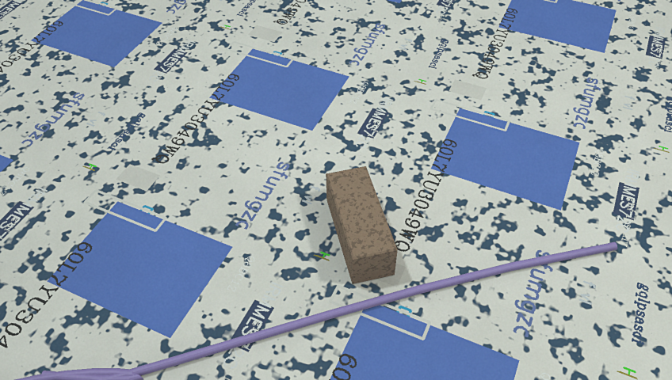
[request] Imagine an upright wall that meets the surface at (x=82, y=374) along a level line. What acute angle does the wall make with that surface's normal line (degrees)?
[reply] Around 1 deg.
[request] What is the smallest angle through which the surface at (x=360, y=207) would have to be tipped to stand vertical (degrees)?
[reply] Around 90 deg.
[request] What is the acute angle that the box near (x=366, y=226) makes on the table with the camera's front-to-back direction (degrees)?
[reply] Around 13 deg.
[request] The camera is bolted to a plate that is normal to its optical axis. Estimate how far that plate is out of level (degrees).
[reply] Around 40 deg.
